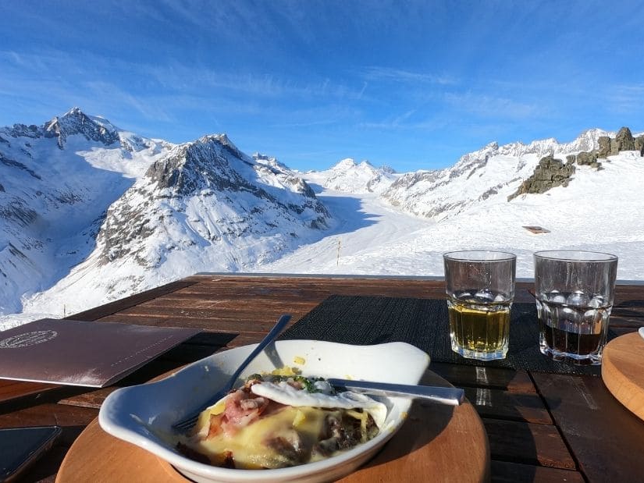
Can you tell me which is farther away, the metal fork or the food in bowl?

Farther: the metal fork

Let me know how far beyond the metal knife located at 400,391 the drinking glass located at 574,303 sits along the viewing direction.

It's 6.9 in deeper.

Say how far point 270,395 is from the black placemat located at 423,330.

Approximately 14.1 in.

